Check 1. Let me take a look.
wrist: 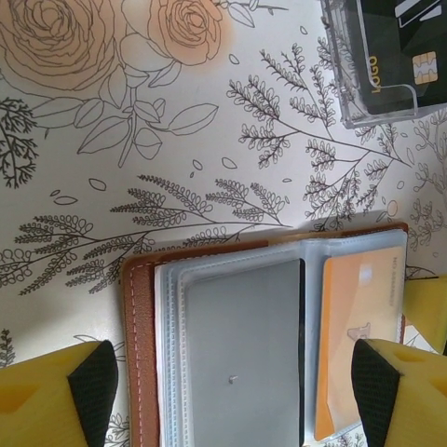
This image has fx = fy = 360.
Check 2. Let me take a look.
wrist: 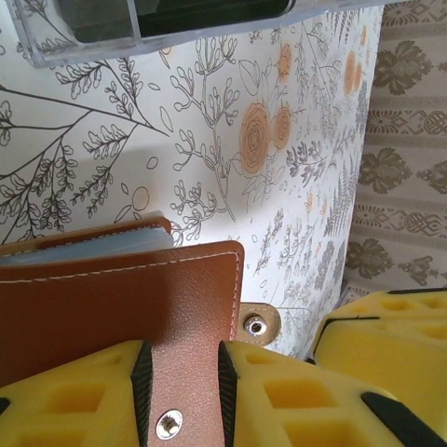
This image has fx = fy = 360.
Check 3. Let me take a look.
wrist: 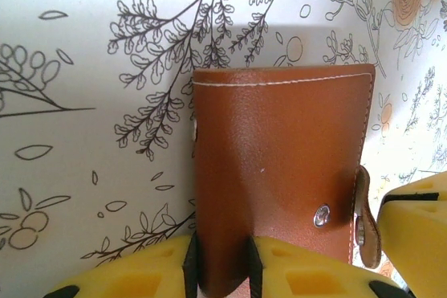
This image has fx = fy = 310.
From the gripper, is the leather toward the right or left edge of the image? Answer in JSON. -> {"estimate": "right"}
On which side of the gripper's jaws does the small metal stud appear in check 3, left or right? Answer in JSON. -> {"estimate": "right"}
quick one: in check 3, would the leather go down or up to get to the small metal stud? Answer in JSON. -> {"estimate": "down"}
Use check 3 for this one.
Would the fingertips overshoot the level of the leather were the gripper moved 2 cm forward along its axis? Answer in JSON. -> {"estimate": true}
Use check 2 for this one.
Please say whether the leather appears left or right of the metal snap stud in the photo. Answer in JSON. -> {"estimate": "left"}
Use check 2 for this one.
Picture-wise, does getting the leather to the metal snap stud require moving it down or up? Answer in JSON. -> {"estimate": "down"}
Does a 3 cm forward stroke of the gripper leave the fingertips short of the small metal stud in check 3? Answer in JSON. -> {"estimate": false}
